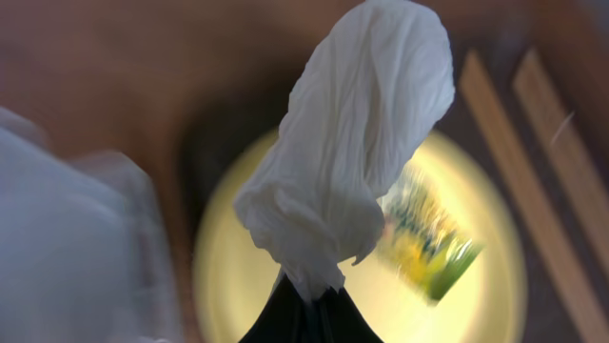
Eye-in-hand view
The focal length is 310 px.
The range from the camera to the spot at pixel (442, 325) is 18.7 centimetres.
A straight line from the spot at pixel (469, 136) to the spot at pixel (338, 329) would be 20.9 centimetres long.
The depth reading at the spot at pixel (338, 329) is 6.0 centimetres.
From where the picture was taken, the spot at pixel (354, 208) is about 8.8 centimetres away.
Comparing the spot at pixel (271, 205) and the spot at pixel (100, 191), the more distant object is the spot at pixel (100, 191).
